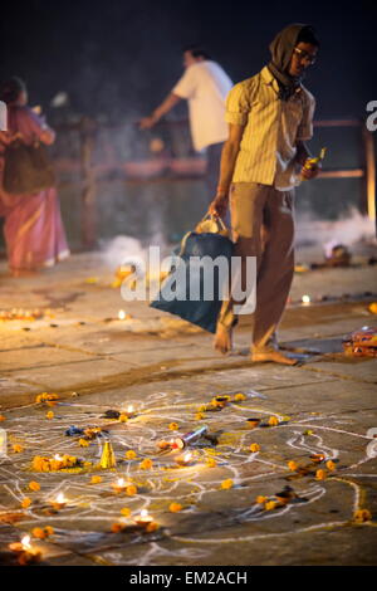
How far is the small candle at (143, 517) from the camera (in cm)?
724.2
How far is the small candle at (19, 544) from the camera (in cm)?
682.4
